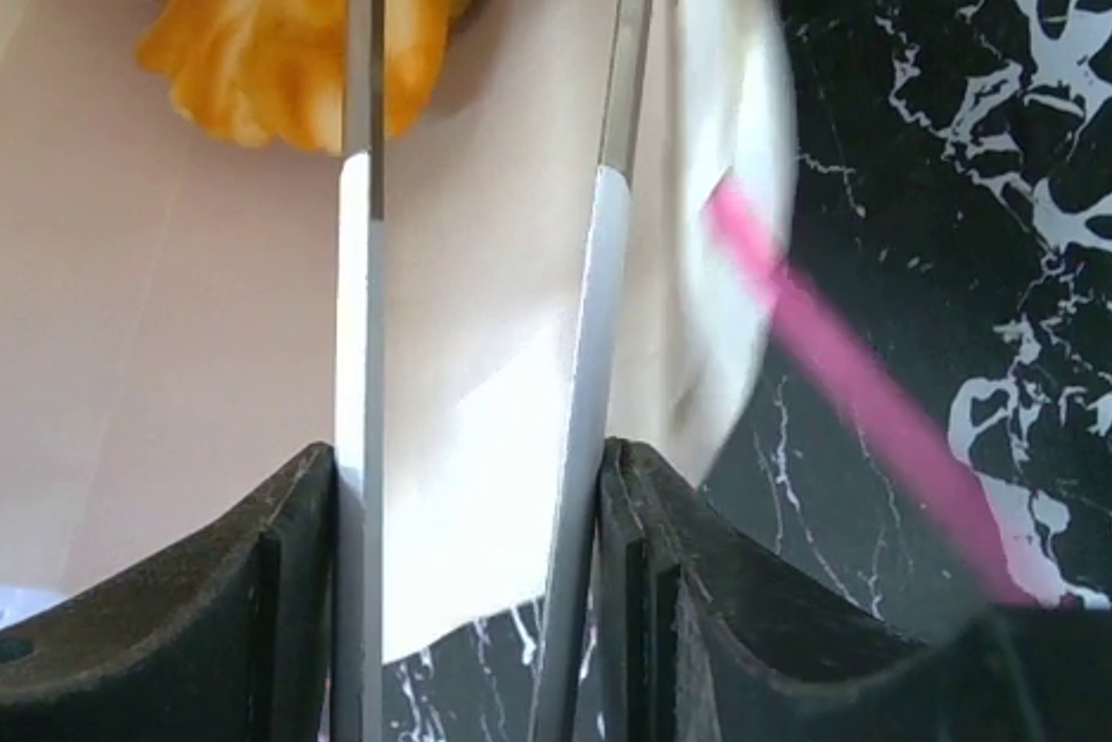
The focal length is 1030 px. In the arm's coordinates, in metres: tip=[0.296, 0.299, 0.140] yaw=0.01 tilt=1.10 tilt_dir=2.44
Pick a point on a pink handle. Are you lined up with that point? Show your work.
Pink handle: pixel (892, 425)
Going straight down, the gripper lands at: (970, 343)
Gap right in the picture ≈ -0.017 m
Gap up in the picture ≈ -0.024 m
Picture right, in the arm's axes = (cos(yaw), sin(yaw)) = (cos(0.01), sin(0.01)) = (1.000, 0.010)
Picture up, in the arm's axes = (-sin(yaw), cos(yaw)) = (-0.010, 1.000)
Move = gap right * picture right + gap up * picture up = -0.017 * (1.000, 0.010) + (-0.024) * (-0.010, 1.000) = (-0.017, -0.024) m
New position = tip + move = (0.296, 0.299) + (-0.017, -0.024) = (0.279, 0.275) m
Distance to move = sqrt((-0.017)^2 + (-0.024)^2) = 0.029 m
Lined up (within 0.02 m)? 0.029 >= 0.02, so no
